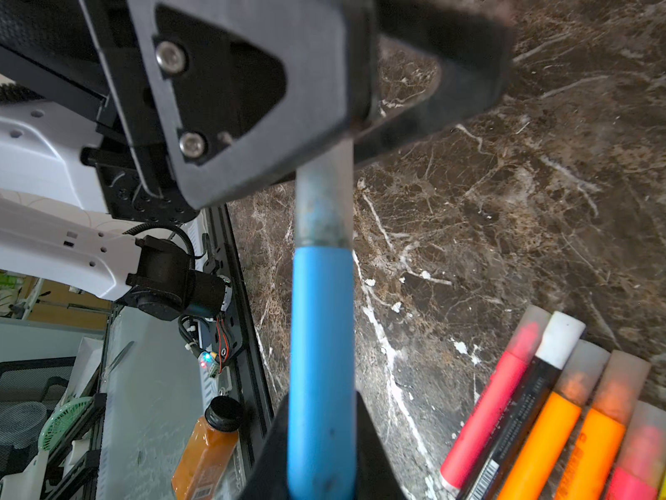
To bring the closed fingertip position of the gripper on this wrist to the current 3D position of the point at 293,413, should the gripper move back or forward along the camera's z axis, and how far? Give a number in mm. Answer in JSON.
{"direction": "back", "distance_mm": 32}

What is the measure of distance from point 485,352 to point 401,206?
0.149 meters

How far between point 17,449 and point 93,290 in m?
2.255

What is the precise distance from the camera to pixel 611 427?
0.164 meters

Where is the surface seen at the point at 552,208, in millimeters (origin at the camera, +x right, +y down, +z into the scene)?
(167, -30, 220)

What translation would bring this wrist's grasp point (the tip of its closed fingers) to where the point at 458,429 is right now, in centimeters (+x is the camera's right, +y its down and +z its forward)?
(9.7, 7.6, 12.0)

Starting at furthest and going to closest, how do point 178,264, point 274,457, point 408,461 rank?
1. point 178,264
2. point 408,461
3. point 274,457

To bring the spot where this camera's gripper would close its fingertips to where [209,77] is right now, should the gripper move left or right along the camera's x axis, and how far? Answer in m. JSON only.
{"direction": "left", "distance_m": 0.032}

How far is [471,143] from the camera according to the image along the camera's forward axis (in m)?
0.275

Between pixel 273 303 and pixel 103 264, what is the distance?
197 millimetres

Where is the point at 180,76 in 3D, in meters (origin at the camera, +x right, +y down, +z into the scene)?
(-0.042, -0.045, 0.075)

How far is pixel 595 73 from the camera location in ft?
0.753

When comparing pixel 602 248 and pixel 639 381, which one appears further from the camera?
pixel 602 248

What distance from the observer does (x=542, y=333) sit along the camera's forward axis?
195 millimetres

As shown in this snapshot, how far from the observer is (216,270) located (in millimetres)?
478

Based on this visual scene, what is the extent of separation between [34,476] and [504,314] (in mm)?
1079

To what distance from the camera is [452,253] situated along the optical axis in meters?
0.255

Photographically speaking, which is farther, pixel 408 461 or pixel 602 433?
pixel 408 461

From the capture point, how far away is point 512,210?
0.236 meters

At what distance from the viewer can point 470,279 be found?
0.240 meters

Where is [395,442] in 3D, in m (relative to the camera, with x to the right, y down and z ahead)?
(0.052, 0.150, 0.237)

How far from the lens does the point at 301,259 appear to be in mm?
69

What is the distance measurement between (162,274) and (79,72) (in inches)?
10.26

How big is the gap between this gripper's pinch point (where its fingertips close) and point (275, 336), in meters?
0.280

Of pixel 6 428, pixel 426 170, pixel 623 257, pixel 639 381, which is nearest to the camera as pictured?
pixel 639 381

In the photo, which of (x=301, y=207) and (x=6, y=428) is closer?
(x=301, y=207)

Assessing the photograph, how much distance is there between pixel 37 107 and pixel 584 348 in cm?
36.8
